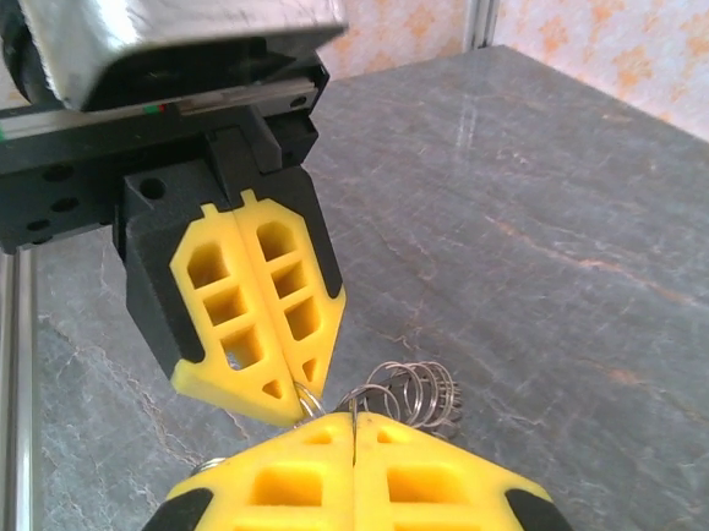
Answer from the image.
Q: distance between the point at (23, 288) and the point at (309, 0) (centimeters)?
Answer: 41.7
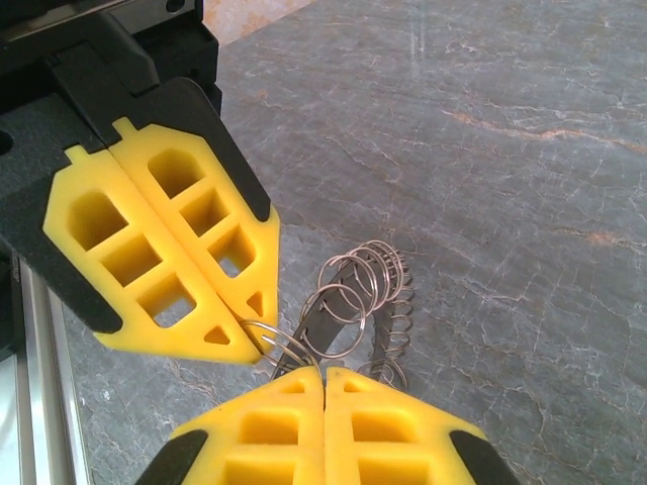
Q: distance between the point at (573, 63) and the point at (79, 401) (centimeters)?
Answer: 52.1
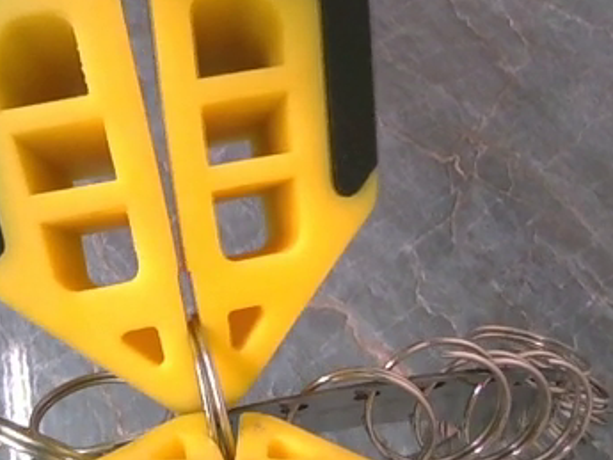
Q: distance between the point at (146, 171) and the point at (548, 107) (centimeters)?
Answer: 30.4
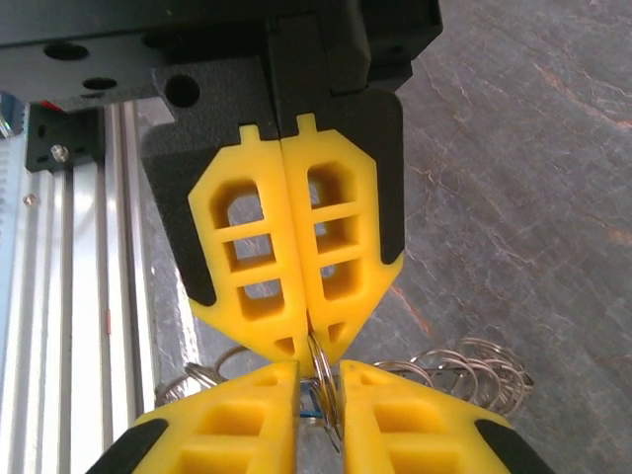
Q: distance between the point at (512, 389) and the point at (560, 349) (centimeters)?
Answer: 4.5
